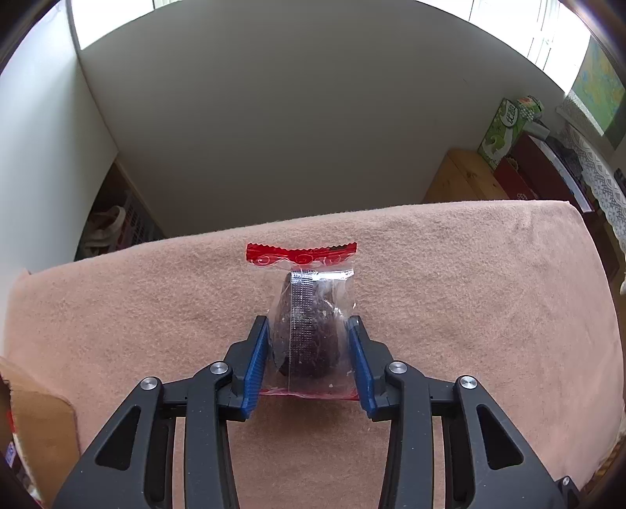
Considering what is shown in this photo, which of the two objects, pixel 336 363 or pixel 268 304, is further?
pixel 268 304

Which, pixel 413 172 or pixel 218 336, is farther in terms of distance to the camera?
pixel 413 172

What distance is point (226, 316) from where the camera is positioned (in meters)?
0.124

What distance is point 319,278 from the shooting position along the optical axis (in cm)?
10.1

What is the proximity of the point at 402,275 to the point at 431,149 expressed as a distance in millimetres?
678

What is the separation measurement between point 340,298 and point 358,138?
1.916 feet

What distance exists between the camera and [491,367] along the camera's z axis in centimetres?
10.9

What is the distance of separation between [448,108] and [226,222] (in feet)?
2.531

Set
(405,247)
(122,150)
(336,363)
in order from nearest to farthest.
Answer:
1. (336,363)
2. (405,247)
3. (122,150)

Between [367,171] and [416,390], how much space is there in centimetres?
69.6

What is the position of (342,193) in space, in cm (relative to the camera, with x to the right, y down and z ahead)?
(10.6, -21.1, 73.7)

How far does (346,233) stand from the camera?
5.93 inches

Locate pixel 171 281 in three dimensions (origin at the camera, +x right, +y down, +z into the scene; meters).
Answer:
(-0.085, 0.013, 0.132)

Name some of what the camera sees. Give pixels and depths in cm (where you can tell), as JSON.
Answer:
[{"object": "pink cloth", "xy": [470, 294], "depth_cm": 13.2}, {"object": "green carton", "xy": [503, 129]}, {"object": "cardboard box", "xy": [43, 423]}, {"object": "wooden cabinet", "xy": [462, 180], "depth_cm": 61.1}]

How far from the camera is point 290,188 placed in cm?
68.4

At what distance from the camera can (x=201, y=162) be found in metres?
0.533

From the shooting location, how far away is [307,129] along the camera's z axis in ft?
1.704

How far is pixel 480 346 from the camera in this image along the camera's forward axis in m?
0.116
